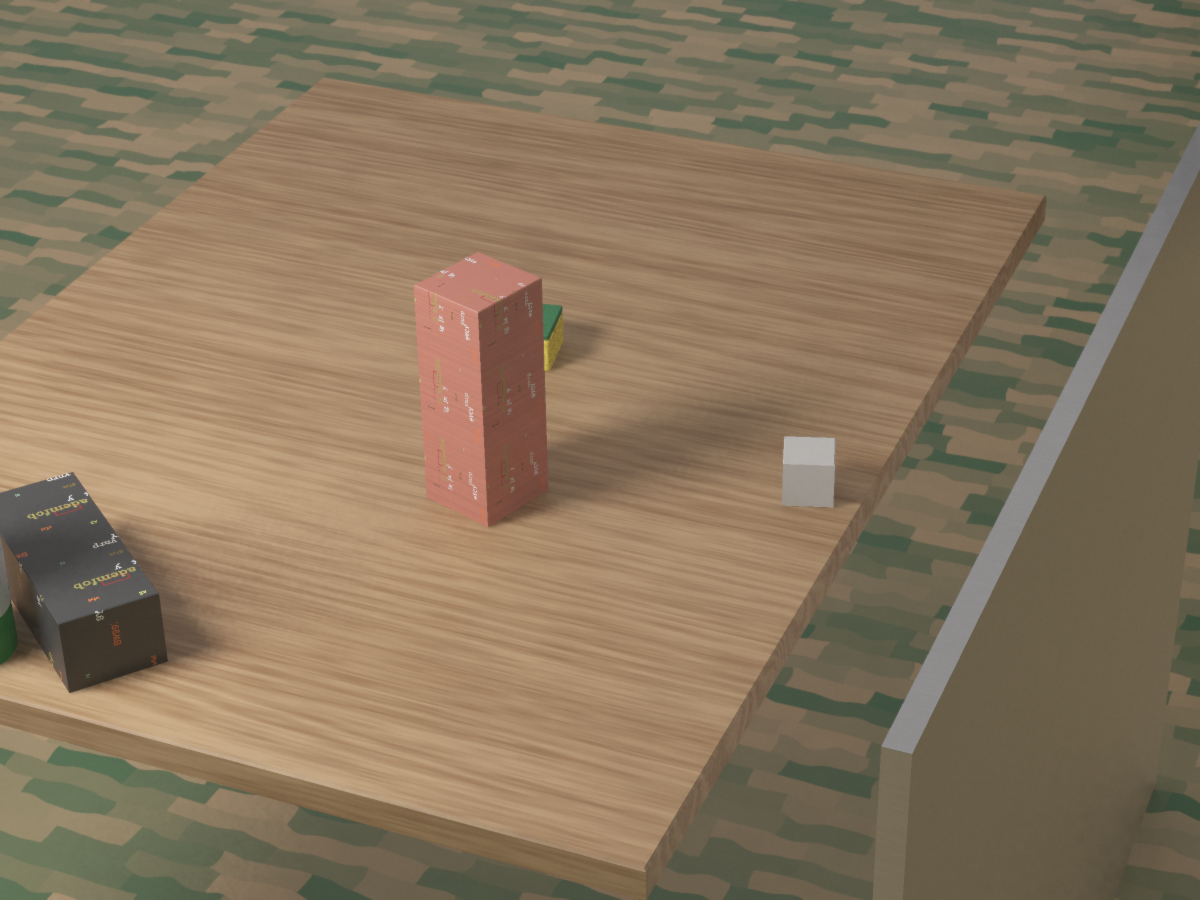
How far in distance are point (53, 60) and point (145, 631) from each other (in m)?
3.003

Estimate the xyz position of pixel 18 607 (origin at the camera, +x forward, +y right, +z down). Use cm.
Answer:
(199.2, -45.6, 12.4)

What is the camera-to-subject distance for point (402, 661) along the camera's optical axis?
1.935 m

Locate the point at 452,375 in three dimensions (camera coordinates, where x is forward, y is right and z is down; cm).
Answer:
(203.3, -11.8, -6.0)

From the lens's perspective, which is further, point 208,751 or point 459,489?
point 459,489

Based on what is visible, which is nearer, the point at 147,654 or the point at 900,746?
the point at 900,746

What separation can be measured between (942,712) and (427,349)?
59.4 centimetres

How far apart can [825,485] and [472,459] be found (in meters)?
0.292

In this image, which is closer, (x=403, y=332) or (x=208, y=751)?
(x=208, y=751)

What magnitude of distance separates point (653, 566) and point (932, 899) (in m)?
0.411

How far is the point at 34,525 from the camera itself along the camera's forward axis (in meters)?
1.983

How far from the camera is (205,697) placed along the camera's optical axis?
1.901 metres

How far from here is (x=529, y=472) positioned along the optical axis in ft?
6.903

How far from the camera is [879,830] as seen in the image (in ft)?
5.306

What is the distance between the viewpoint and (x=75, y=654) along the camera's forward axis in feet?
6.210

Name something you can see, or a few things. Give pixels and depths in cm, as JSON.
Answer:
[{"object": "box", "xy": [78, 584], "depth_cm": 191.5}]

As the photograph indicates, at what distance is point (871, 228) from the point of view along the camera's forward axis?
252.8 centimetres

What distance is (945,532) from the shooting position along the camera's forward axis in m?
3.354
